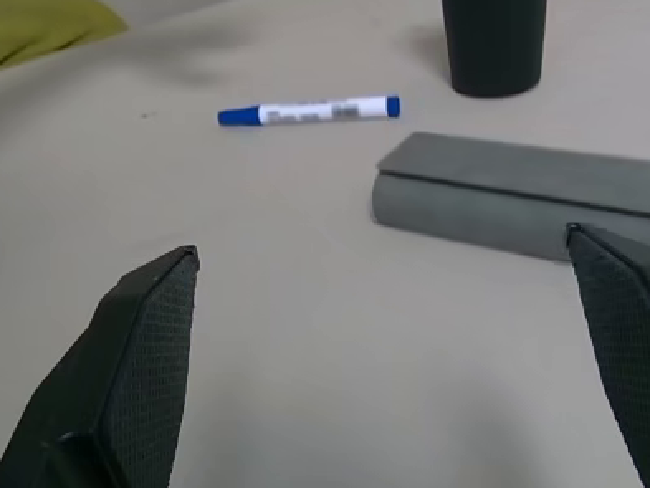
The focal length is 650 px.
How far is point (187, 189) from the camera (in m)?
0.387
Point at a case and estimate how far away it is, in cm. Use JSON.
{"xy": [558, 207], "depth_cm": 27.4}
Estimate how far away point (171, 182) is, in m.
0.398
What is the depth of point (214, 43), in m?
0.636
